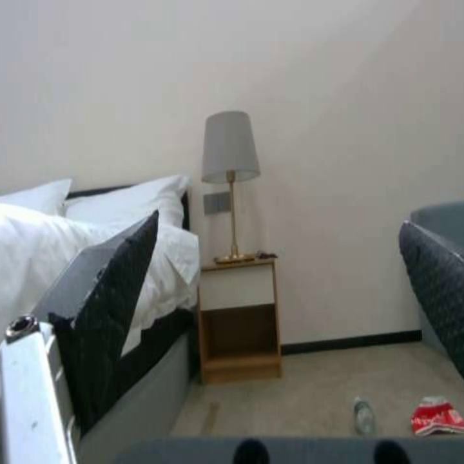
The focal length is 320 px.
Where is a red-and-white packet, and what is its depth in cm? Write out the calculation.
Pixel: (439, 415)
Opposite edges: (410, 417), (459, 413)
Span in the image = √((459 − 410)² + (417 − 413)²) = 49 px
Physical span ≈ 15.1 cm
Depth = focal length × physical span / span in the image = 320 × 15.1 / 49 = 98.6 cm
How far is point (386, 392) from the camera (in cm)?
127.9
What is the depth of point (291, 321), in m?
1.88
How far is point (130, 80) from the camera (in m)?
1.99
